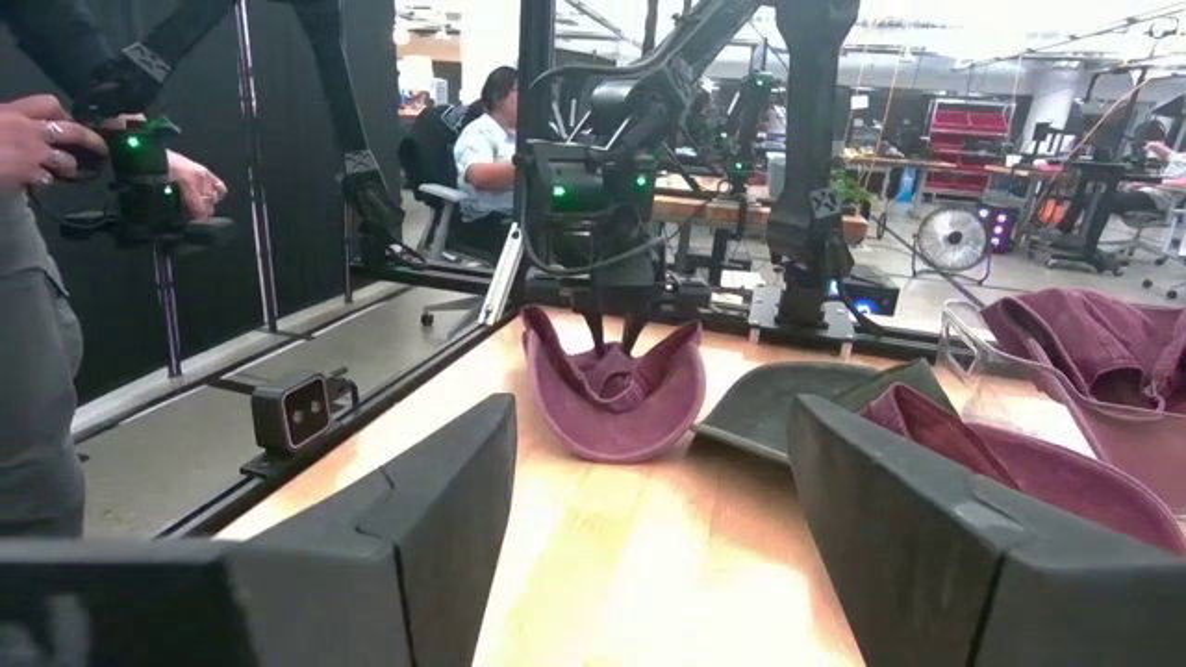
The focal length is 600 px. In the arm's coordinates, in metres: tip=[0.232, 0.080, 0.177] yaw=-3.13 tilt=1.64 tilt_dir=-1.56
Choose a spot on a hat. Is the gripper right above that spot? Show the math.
Hat: at (612, 412)
Where the gripper would land: below the picture
Gap right in the picture ≈ 0.018 m
Gap up in the picture ≈ 0.368 m
Picture right, in the arm's axes = (cos(yaw), sin(yaw)) = (cos(-3.13), sin(-3.13)) = (-1.000, -0.012)
Picture up, in the arm's axes = (-sin(yaw), cos(yaw)) = (0.012, -1.000)
Move = gap right × picture right + gap up × picture up = 0.018 × (-1.000, -0.012) + 0.368 × (0.012, -1.000) = (-0.014, -0.368) m
Target = tip + move = (0.232, 0.080) + (-0.014, -0.368) = (0.218, -0.288) m
Distance to move = √((-0.014)² + (-0.368)²) = 0.368 m
Lined up (within 0.02 m)? 0.368 ≥ 0.02, so no
